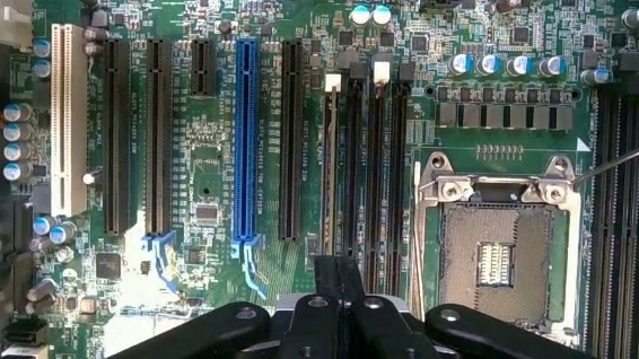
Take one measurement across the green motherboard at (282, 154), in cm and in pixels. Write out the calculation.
Physical size ≈ 26.3 cm
Opposite edges: (34, 165), (595, 141)
Size in the image = √((595 − 34)² + (165 − 141)²) = 562 px
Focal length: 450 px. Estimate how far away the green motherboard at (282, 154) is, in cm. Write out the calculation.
Depth = focal length × physical size ÷ size in the image = 450 × 26.3 ÷ 562 = 21.1 cm
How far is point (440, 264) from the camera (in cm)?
20.5
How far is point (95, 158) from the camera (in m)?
0.211
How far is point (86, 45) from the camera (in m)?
0.199
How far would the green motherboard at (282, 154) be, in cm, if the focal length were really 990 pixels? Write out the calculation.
Depth = focal length × physical size ÷ size in the image = 990 × 26.3 ÷ 562 = 46.3 cm
